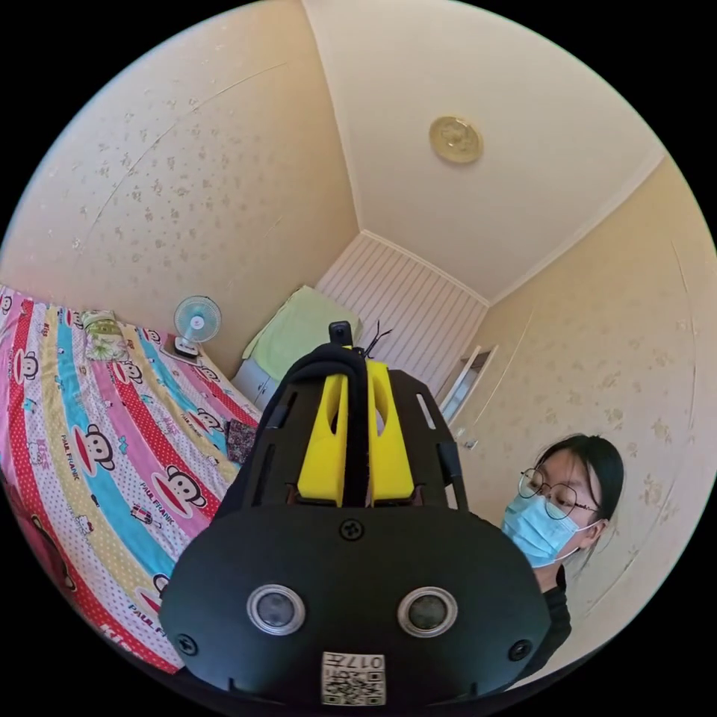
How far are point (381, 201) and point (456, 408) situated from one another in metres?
2.062

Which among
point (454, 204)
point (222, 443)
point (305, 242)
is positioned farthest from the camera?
point (305, 242)

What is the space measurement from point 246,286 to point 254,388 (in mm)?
1017

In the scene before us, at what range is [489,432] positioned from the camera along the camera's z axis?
0.982 m

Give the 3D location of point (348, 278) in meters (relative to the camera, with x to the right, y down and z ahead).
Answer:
(-0.169, -1.049, 2.384)

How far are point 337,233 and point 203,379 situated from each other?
1.989 m

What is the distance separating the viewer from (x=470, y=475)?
886 mm

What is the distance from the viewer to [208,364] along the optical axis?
4.167 ft

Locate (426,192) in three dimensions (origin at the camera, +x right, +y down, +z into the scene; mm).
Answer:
(525, -1416, 1321)

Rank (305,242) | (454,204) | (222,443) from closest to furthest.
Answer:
(222,443)
(454,204)
(305,242)

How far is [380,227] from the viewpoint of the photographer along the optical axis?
2.165 m

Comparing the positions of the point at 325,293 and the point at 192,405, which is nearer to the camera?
the point at 192,405

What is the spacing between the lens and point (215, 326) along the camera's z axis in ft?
3.930

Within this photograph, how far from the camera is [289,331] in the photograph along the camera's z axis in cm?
206.7

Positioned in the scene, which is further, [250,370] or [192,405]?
[250,370]

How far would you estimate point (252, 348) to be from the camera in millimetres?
2016

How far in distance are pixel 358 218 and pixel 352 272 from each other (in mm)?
706

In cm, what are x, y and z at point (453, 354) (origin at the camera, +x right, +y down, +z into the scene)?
(102.4, -13.0, 223.1)

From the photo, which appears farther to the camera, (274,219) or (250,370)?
(250,370)

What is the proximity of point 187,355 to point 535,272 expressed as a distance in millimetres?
2802

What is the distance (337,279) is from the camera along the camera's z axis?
239.0cm

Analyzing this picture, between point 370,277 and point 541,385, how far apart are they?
2.099 metres

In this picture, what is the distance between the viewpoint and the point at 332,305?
216.5cm
